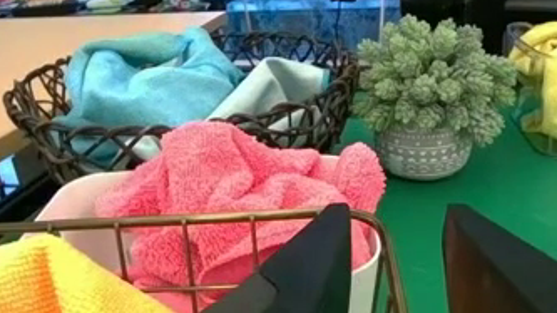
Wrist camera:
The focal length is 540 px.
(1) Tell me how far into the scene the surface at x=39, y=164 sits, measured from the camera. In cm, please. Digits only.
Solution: 59.3
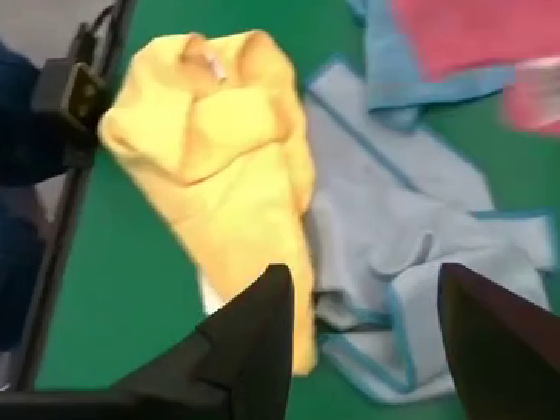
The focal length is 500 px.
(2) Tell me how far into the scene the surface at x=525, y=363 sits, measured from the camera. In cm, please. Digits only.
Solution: 6.8
